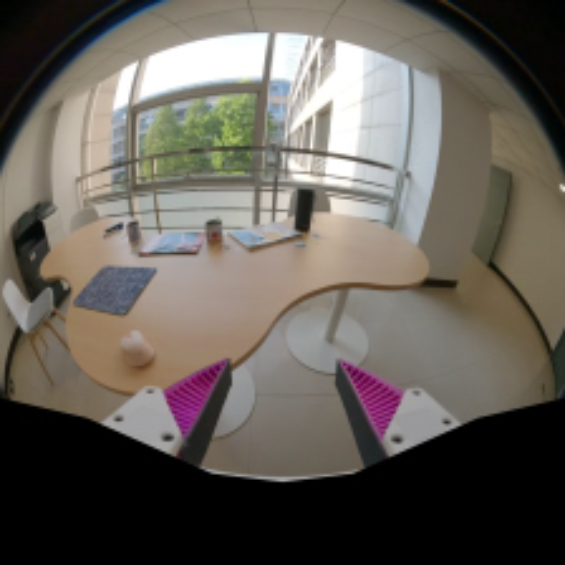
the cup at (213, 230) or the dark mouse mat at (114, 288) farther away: the cup
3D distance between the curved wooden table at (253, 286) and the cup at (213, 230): 352 millimetres
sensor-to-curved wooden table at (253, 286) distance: 674 millimetres
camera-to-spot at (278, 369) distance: 1268 millimetres
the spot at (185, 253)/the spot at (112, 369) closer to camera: the spot at (112, 369)
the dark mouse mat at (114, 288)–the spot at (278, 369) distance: 1009 millimetres
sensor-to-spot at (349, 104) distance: 2189 millimetres
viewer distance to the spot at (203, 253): 821 millimetres
